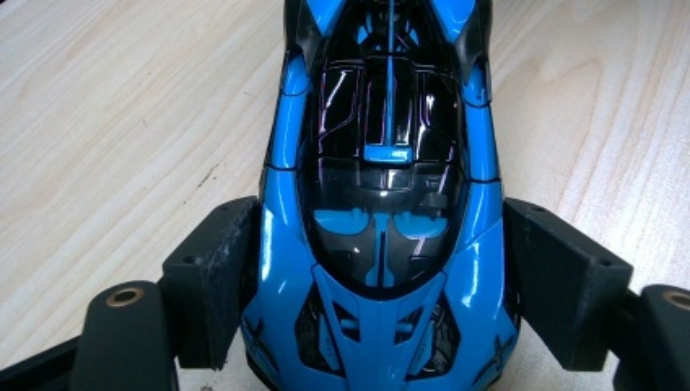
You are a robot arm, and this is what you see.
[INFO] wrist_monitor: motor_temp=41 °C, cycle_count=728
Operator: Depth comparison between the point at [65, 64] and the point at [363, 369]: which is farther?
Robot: point at [65, 64]
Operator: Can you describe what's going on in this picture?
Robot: A shiny blue and black toy sports car sits on a pale wood-grain surface, seen from above. The black jaws of a gripper are positioned on either side of it.
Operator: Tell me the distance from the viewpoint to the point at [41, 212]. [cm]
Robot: 15.7
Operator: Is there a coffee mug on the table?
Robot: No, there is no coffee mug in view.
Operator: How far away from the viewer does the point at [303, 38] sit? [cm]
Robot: 8.7
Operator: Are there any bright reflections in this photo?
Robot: Yes, light glints off the glossy bodywork and there is a bright patch on the surface at the right.
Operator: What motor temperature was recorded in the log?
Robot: 41 °C
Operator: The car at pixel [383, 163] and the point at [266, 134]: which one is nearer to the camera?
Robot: car at pixel [383, 163]
